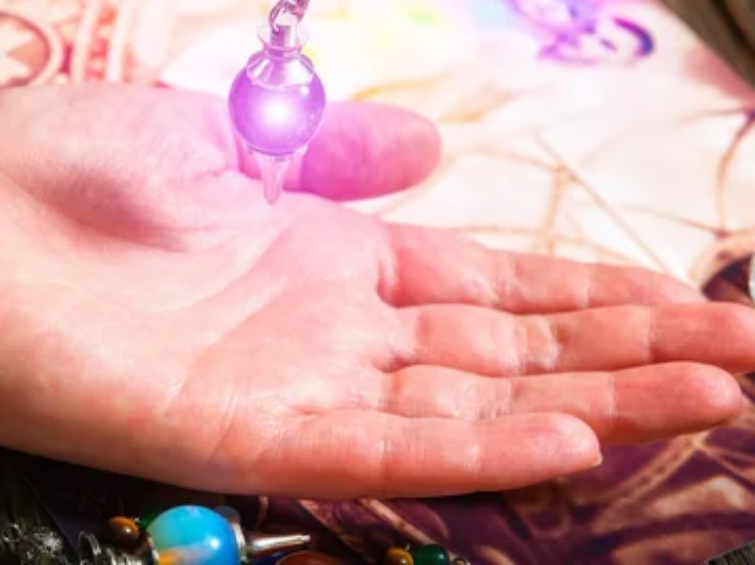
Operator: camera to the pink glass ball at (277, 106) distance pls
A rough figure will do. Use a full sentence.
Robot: The camera is separated from the pink glass ball at (277, 106) by 42 centimeters.
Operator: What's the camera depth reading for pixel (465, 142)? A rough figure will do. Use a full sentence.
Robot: Pixel (465, 142) appears at a camera distance of 50 centimeters.
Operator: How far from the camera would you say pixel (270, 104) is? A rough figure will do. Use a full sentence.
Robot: Pixel (270, 104) lies at roughly 42 centimeters from the camera.
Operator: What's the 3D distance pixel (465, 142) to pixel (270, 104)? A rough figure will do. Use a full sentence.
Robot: The segment joining pixel (465, 142) and pixel (270, 104) has a length of 9 centimeters.
